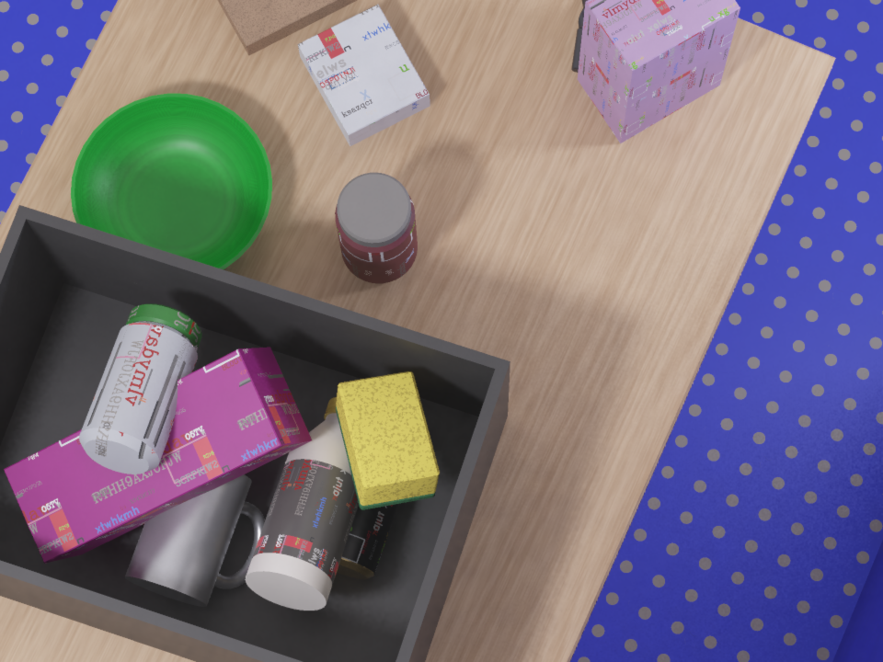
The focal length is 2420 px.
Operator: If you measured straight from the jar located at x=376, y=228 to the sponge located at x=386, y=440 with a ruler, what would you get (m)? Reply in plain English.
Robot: Somewhere around 0.18 m.
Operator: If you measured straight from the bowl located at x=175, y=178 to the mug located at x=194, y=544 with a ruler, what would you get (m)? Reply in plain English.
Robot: Somewhere around 0.32 m.
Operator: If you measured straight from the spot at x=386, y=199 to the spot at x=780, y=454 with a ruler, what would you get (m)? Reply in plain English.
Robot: Somewhere around 0.83 m.
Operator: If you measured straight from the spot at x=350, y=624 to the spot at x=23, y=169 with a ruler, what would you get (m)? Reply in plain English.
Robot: Somewhere around 0.95 m.
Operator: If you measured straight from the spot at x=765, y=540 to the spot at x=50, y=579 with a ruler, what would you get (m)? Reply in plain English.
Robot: Somewhere around 1.01 m.
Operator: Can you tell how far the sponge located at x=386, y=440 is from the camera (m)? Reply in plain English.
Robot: The sponge located at x=386, y=440 sits about 1.76 m away.
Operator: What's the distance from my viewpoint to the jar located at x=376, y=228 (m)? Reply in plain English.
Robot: Close to 1.84 m.
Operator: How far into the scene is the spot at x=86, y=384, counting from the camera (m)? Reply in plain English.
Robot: Roughly 1.92 m.
